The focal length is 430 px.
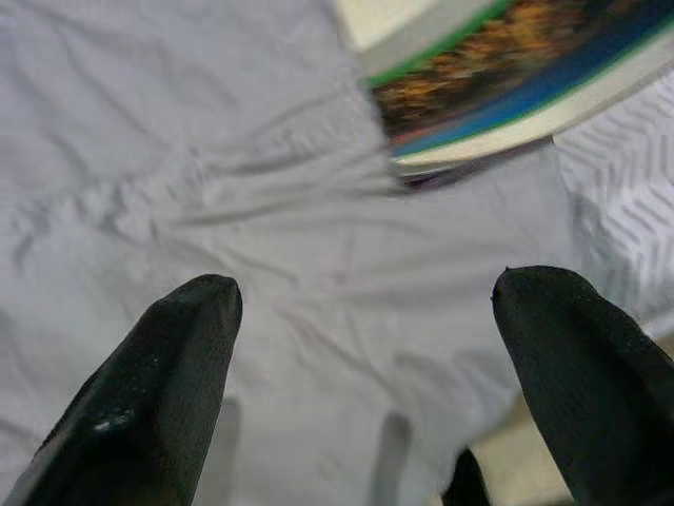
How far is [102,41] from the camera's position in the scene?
298mm

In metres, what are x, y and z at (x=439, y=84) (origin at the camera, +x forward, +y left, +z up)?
(0.282, -0.065, 0.113)

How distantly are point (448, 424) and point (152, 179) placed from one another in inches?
8.18

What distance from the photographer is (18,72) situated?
0.280m

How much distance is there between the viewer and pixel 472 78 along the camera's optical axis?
279 millimetres

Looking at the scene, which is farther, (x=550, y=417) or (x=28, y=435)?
(x=28, y=435)

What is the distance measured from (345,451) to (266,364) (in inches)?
2.17

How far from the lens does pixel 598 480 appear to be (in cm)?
6.6

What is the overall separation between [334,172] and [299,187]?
0.023m

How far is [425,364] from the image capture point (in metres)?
0.216

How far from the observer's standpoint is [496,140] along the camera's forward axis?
0.860 feet

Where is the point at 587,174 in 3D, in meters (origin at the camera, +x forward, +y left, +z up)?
(0.328, -0.191, 0.063)

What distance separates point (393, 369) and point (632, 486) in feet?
0.506

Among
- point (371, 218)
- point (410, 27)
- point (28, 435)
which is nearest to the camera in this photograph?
point (28, 435)

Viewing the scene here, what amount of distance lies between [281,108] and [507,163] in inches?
5.78

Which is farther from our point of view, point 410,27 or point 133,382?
point 410,27

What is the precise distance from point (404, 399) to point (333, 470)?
0.048 metres

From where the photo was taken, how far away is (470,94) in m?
0.275

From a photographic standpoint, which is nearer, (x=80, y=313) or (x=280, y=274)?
(x=80, y=313)

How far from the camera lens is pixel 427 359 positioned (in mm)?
217

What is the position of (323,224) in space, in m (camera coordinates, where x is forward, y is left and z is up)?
(0.235, 0.010, 0.017)

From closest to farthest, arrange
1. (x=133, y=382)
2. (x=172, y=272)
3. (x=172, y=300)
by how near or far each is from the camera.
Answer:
(x=133, y=382)
(x=172, y=300)
(x=172, y=272)

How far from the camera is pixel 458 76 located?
0.922 ft
